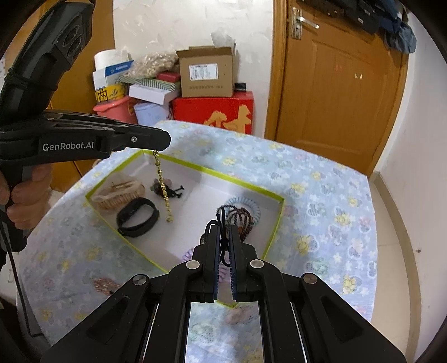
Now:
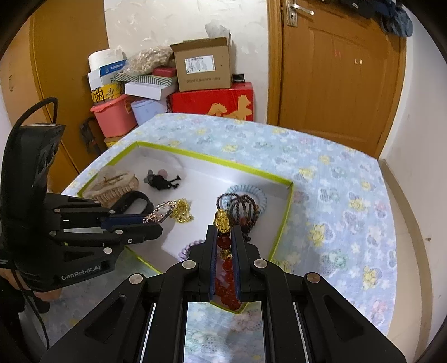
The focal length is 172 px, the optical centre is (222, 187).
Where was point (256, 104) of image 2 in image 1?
[256, 114]
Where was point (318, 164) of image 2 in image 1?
[309, 180]
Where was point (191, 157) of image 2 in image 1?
[193, 168]
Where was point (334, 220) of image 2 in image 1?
[319, 233]
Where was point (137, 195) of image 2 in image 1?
[143, 201]
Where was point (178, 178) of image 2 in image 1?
[181, 188]
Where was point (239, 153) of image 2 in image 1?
[237, 166]
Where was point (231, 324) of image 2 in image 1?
[226, 317]
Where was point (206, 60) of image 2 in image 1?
[210, 68]
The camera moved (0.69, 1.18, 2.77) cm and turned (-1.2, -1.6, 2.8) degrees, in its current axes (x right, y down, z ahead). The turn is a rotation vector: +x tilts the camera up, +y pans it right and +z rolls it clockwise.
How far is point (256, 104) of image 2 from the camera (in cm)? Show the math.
In image 1: (256, 114)
Lens distortion: too large to triangulate
Estimated depth ≈ 86.8 cm
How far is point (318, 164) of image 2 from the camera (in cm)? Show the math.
In image 1: (309, 180)
Lens distortion: too large to triangulate
Estimated depth ≈ 25.3 cm
